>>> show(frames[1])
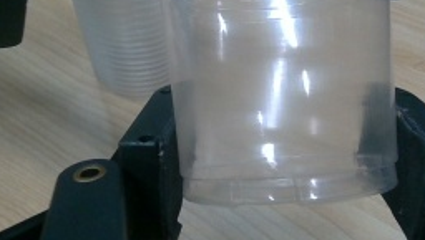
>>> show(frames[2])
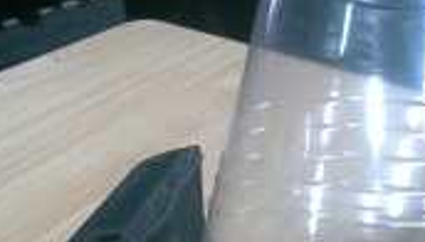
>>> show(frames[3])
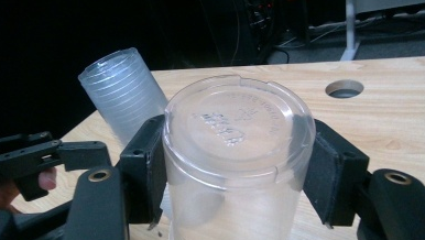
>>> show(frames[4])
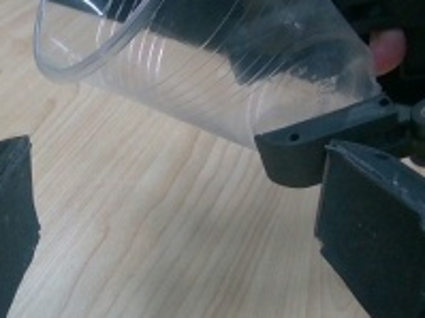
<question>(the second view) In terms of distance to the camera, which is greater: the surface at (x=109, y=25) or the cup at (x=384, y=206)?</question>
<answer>surface at (x=109, y=25)</answer>
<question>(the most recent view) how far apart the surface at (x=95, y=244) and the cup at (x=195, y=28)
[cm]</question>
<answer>17.6</answer>
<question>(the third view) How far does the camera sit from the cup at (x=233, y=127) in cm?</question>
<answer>8.3</answer>
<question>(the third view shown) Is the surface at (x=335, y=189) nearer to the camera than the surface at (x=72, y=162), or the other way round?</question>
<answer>surface at (x=335, y=189)</answer>
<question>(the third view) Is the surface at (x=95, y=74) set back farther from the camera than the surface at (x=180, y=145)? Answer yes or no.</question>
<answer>Yes.</answer>
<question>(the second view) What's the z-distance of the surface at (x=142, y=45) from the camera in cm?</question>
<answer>51.1</answer>
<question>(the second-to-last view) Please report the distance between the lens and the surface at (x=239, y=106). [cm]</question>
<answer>9.0</answer>
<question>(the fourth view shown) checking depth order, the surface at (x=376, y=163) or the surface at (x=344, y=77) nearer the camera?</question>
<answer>surface at (x=376, y=163)</answer>
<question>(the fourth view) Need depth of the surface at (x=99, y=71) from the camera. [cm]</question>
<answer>10.1</answer>
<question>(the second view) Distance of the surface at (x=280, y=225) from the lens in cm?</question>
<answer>6.6</answer>
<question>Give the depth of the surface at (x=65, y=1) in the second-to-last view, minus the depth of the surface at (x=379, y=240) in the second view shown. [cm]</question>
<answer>96.3</answer>
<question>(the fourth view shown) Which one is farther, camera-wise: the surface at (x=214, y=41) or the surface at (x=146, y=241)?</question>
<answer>surface at (x=146, y=241)</answer>
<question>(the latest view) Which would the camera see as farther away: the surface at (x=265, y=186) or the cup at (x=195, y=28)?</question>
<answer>surface at (x=265, y=186)</answer>
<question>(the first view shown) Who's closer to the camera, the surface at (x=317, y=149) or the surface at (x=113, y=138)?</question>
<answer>surface at (x=317, y=149)</answer>
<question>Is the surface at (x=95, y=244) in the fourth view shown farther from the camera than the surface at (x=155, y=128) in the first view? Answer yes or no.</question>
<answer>Yes.</answer>
